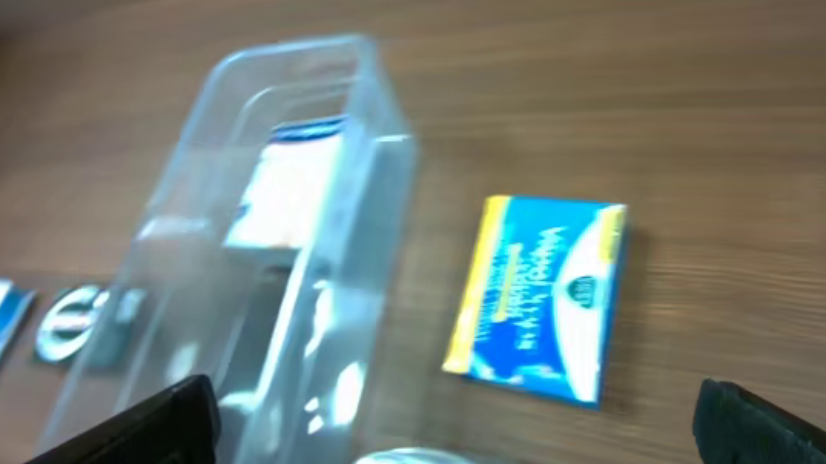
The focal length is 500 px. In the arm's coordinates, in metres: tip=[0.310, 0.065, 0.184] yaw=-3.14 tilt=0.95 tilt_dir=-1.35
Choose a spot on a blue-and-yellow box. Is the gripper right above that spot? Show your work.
Blue-and-yellow box: pixel (530, 337)
Spot straight below the gripper: (578, 455)
Gap right in the picture: about -0.018 m
Gap up in the picture: about 0.057 m
Picture right, in the arm's axes = (cos(yaw), sin(yaw)) = (cos(-3.14), sin(-3.14)) = (-1.000, -0.002)
Picture up, in the arm's axes = (-sin(yaw), cos(yaw)) = (0.002, -1.000)
Move = gap right * picture right + gap up * picture up = -0.018 * (-1.000, -0.002) + 0.057 * (0.002, -1.000) = (0.018, -0.057) m
Goal = tip + move = (0.310, 0.065) + (0.018, -0.057) = (0.328, 0.008) m
Distance to move = sqrt(0.018^2 + (-0.057)^2) = 0.060 m
Lined up (within 0.02 m)? 0.060 >= 0.02, so no
